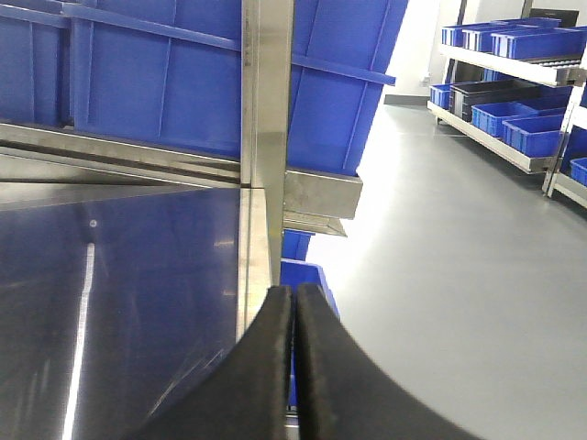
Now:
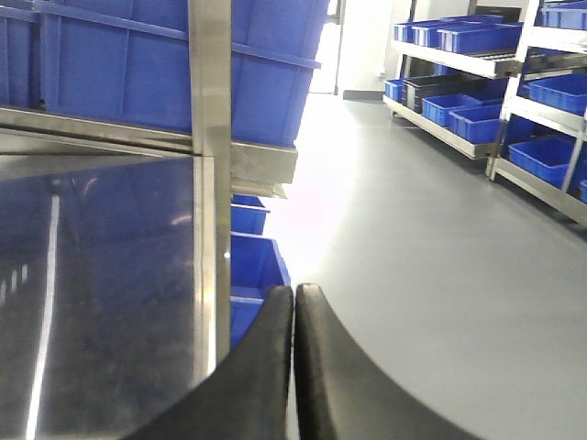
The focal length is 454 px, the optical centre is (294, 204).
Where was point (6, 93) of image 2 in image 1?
[31, 109]
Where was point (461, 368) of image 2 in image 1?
[526, 420]
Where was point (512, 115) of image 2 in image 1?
[574, 126]
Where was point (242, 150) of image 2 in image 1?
[296, 179]
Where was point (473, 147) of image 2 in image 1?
[529, 160]
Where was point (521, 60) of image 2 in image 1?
[585, 67]
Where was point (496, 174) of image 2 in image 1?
[554, 191]
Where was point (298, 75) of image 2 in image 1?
[365, 91]
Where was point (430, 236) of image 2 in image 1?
[483, 259]
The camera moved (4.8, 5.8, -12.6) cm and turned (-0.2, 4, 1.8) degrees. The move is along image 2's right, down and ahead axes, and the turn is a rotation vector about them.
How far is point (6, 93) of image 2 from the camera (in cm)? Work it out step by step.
Match in image 1: (31, 109)
Lens distortion: small
With the camera's turn undone = (31, 109) rotated by (0.2, -4, -1.8) degrees = (-16, 112)
Shift in x = -16 - 6 = -22 px
Pixels from centre = -16 - 294 = -310 px
Depth = (focal length · move right - pixels from centre · move ahead) / shift = (454 · 4.8 - (-310) · (-12.6)) / (-22) = (2179.2 - 3906) / (-22) = -1726.8 / (-22) = 78.5 cm
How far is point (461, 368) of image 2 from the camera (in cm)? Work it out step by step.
Match in image 1: (526, 420)
Lens distortion: small
With the camera's turn undone = (526, 420) rotated by (0.2, -4, -1.8) degrees = (493, 404)
Shift in y = 404 - 368 = 36 px
Pixels from centre = 404 - 204 = 200 px
Depth = (focal length · move down - pixels from centre · move ahead) / shift = (454 · 5.8 - 200 · (-12.6)) / 36 = (2633.2 - (-2520)) / 36 = 5153.2 / 36 = 143.1 cm
